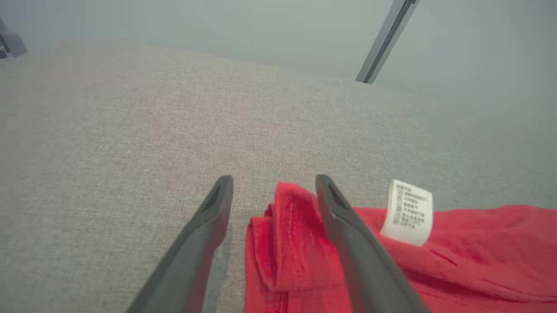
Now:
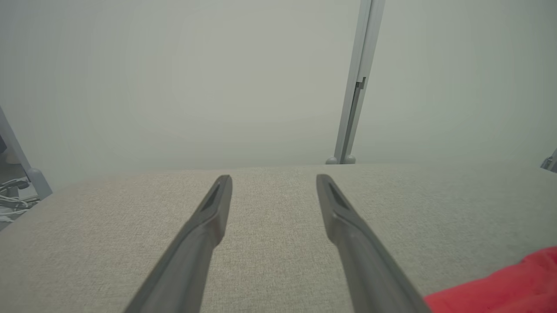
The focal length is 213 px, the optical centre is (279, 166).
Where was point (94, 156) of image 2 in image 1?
[81, 24]
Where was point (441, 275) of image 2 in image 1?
[471, 201]
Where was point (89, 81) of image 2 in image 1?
out of view
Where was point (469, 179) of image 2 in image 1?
[500, 128]
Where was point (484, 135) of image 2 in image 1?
[512, 97]
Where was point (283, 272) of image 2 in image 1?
[313, 166]
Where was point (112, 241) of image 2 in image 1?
[111, 101]
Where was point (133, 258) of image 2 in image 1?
[139, 122]
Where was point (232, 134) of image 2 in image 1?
[248, 27]
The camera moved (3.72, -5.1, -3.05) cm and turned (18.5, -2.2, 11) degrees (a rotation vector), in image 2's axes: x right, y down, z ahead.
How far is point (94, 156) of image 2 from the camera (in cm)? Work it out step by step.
Same point in image 1: (81, 24)
Lens distortion: too large to triangulate
Depth by eye ≈ 61.2 cm
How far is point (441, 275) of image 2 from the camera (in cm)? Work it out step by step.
Same point in image 1: (471, 201)
Lens distortion: too large to triangulate
Depth by eye ≈ 20.3 cm
